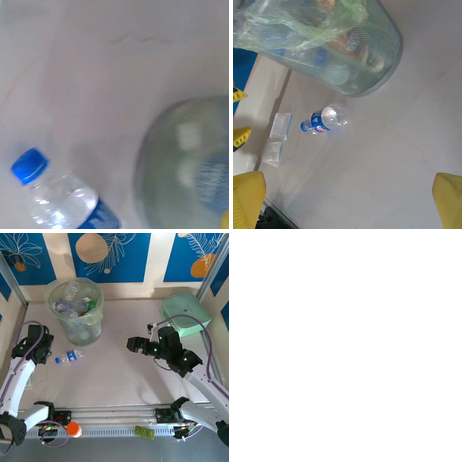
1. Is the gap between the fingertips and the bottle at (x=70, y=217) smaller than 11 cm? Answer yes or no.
no
